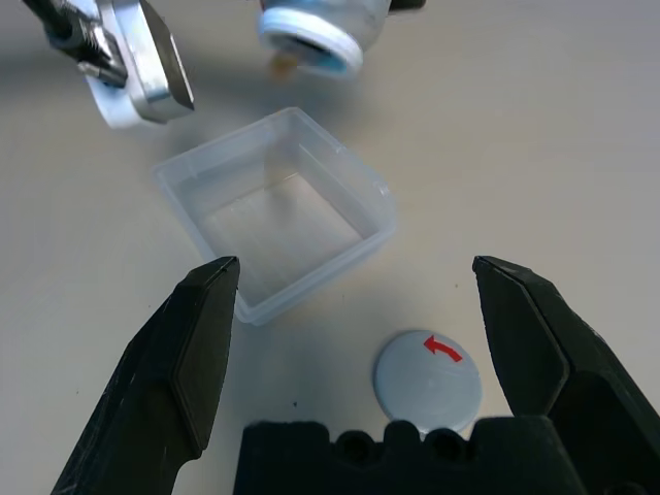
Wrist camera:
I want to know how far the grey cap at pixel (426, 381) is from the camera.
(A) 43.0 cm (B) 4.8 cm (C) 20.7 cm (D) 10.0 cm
C

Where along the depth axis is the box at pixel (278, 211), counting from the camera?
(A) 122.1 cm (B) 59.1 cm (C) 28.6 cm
C

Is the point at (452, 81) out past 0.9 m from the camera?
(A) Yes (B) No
B

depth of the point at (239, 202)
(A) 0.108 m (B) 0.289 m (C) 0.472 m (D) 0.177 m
B

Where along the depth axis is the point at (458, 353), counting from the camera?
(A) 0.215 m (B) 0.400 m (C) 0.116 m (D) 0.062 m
A

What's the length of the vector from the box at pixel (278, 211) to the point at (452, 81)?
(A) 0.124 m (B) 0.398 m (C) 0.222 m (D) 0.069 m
C

